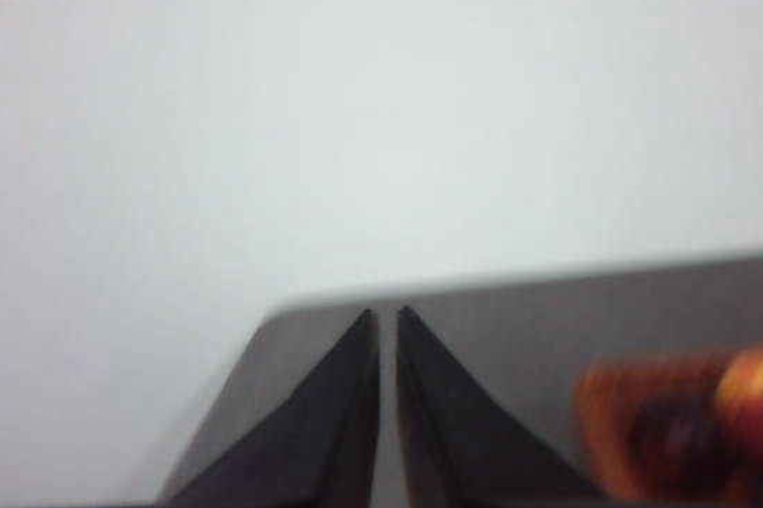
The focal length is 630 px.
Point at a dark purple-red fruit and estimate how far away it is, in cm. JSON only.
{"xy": [681, 452], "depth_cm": 39.5}
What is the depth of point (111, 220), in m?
0.794
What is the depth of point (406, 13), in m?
0.723
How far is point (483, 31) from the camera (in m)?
0.723
